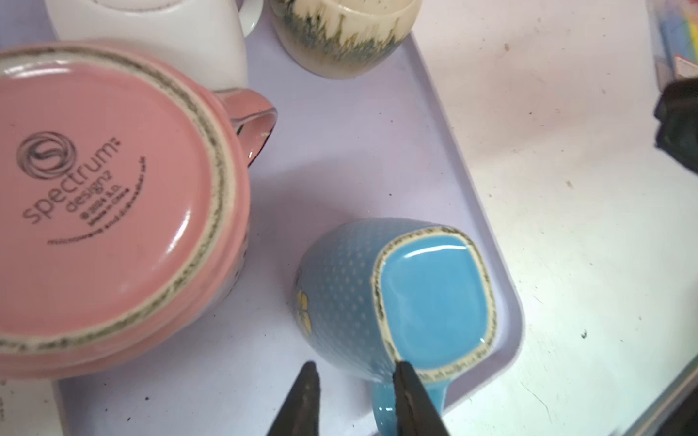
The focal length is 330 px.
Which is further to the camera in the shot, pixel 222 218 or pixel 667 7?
pixel 667 7

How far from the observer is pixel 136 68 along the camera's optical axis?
0.093m

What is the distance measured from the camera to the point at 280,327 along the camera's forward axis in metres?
0.201

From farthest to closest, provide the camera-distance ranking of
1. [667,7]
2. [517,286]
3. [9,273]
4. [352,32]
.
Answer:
[667,7] → [517,286] → [352,32] → [9,273]

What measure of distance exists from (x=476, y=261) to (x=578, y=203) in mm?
231

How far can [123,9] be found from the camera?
0.109 metres

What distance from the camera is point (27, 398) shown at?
0.548 feet

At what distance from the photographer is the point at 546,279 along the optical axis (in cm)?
26.9

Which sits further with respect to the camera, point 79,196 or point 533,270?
point 533,270

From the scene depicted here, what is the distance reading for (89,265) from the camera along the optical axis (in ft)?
0.276

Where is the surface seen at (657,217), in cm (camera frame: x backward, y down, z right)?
(-32.2, -0.1, 31.4)

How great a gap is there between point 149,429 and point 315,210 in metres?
0.140

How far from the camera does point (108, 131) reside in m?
0.091

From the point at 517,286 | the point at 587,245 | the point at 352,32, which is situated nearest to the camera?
the point at 352,32

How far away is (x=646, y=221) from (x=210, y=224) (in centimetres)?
40.3

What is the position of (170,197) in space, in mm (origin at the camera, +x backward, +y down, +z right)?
(-92, -6, -50)

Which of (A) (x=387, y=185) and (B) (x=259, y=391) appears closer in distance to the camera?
(B) (x=259, y=391)

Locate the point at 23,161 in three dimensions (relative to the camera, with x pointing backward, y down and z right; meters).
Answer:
(-0.085, -0.014, -0.083)

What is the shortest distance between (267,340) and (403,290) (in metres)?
0.113

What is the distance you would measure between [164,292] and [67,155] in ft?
0.143

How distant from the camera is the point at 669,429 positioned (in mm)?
272

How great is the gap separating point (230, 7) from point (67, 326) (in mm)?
126

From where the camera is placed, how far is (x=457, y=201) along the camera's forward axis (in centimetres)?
25.3
